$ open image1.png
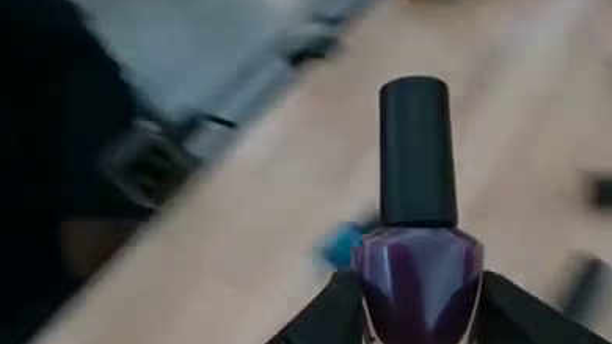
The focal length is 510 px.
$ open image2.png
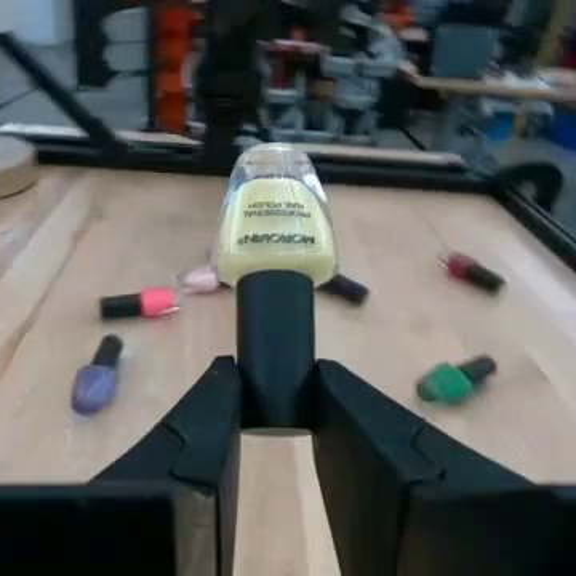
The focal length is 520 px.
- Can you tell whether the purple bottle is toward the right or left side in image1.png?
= right
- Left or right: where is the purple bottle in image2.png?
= left
